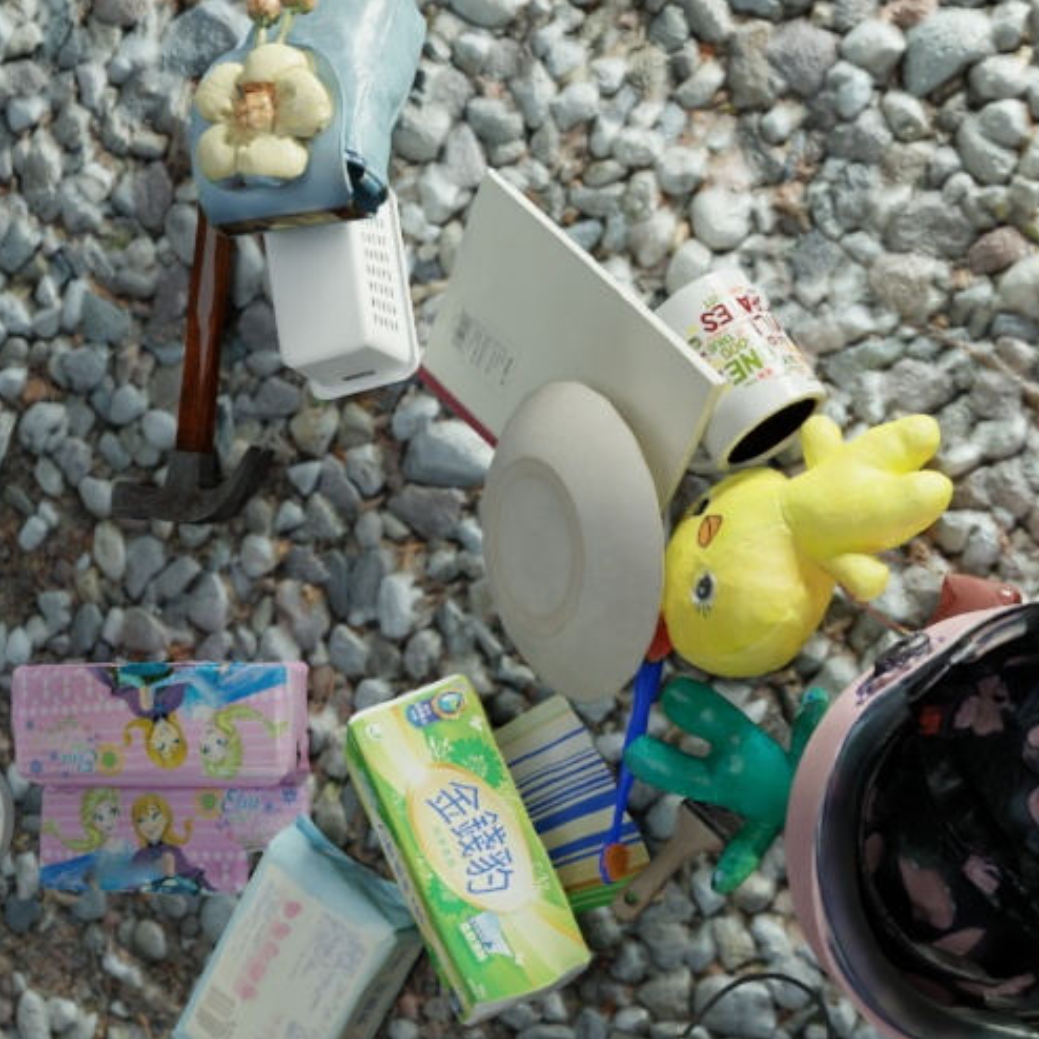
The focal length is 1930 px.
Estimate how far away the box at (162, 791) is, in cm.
130.3
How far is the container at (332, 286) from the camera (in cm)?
122.7
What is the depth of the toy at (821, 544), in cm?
107.8
